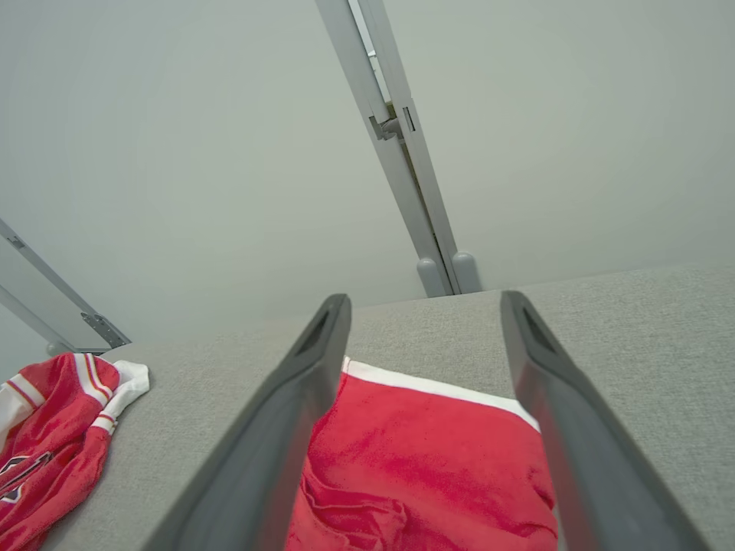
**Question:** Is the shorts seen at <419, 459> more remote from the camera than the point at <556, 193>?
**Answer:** No.

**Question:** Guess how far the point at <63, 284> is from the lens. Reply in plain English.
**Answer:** The distance between the lens and the point at <63, 284> is 109.9 centimetres.

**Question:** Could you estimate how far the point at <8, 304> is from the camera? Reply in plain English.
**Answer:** In camera coordinates, the point at <8, 304> has a depth of 100.9 centimetres.

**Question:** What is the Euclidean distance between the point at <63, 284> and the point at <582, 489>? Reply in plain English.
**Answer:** The distance from the point at <63, 284> to the point at <582, 489> is 134.6 centimetres.

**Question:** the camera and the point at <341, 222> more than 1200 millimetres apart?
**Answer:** No.

